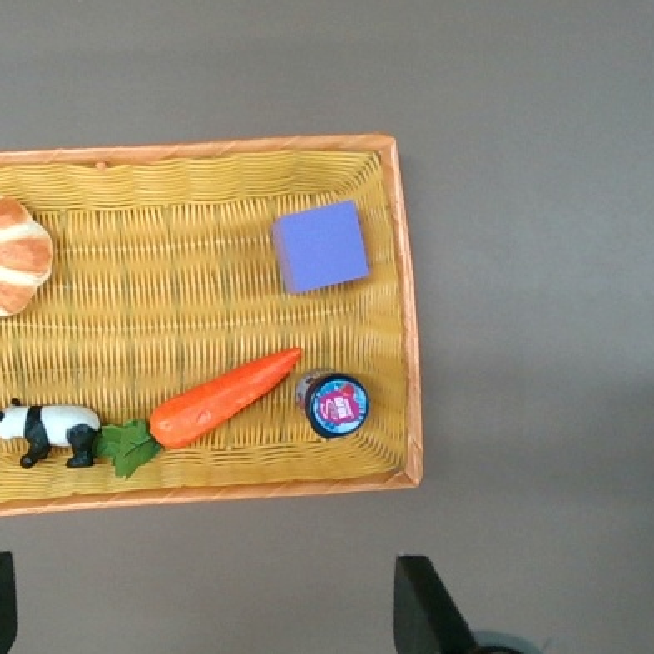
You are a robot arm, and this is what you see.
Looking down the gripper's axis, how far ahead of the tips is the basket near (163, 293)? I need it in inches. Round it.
16in
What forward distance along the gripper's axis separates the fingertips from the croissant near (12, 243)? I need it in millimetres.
351mm
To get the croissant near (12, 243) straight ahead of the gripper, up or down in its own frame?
Up
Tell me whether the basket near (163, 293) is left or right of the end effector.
Left
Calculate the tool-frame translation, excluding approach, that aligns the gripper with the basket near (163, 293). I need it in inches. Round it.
2in to the left / 3in up
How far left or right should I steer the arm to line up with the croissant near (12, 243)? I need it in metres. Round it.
0.17m to the left
